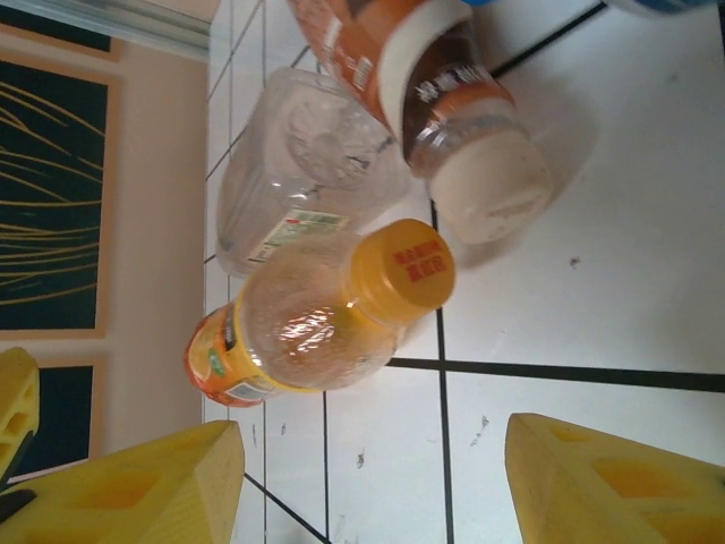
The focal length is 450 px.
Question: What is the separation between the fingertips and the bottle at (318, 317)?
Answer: ~2.6 in.

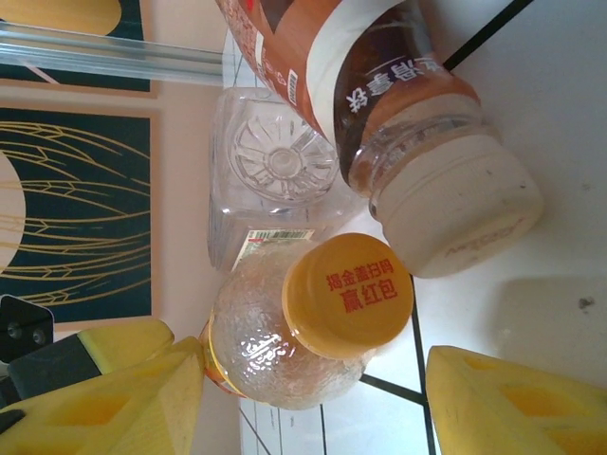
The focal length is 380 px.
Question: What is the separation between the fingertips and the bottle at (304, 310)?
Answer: ~0.6 in.

